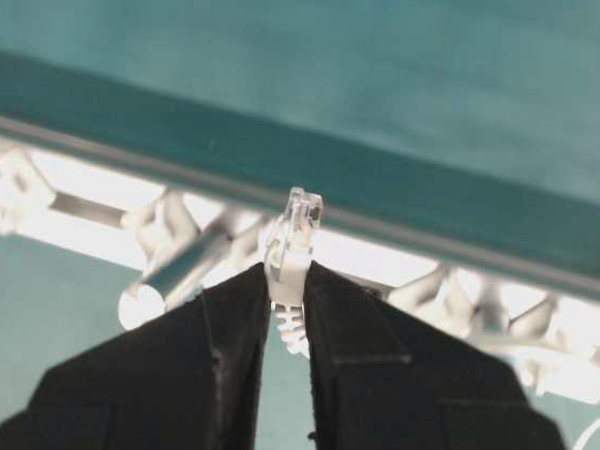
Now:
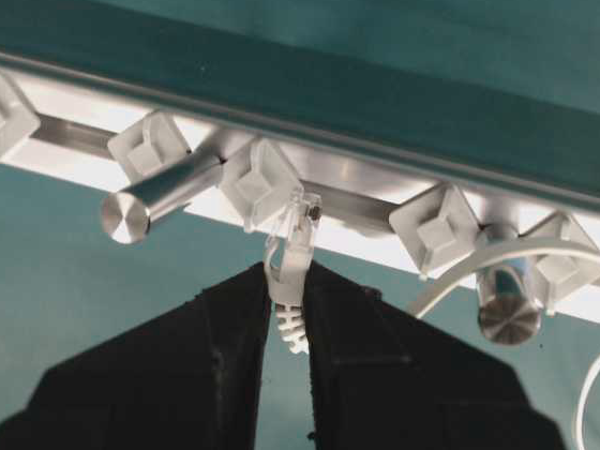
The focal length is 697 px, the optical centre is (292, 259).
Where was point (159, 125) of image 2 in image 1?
[170, 205]
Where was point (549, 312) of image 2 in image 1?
[538, 392]
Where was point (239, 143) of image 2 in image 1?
[248, 221]
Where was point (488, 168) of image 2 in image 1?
[482, 248]
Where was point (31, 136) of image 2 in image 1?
[47, 207]
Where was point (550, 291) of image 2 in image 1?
[539, 372]
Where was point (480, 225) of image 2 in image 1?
[475, 308]
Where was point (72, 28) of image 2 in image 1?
[87, 101]
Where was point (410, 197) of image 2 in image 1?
[410, 281]
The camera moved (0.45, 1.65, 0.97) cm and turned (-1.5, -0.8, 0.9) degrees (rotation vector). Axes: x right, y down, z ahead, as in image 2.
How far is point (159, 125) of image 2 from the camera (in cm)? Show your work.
Match in image 1: (170, 205)
Lens distortion: small
Without the rotation = (170, 205) rotated by (1.5, 0.8, -0.9) degrees = (179, 189)
Shift in y = 189 − 125 = 64 px
Pixels from centre = 189 − 259 = -70 px
Depth = (focal length × move down − pixels from centre × move ahead) ÷ shift = (697 × 1.65 − (-70) × 0.97) ÷ 64 = (1150.05 − (-67.9)) ÷ 64 = 1217.95 ÷ 64 = 19.0 cm
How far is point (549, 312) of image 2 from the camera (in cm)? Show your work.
Match in image 1: (538, 392)
Lens distortion: small
Without the rotation = (538, 392) rotated by (1.5, 0.8, -0.9) degrees = (550, 370)
Shift in y = 370 − 312 = 58 px
Pixels from centre = 370 − 259 = 111 px
Depth = (focal length × move down − pixels from centre × move ahead) ÷ shift = (697 × 1.65 − 111 × 0.97) ÷ 58 = (1150.05 − 107.67) ÷ 58 = 1042.38 ÷ 58 = 18.0 cm
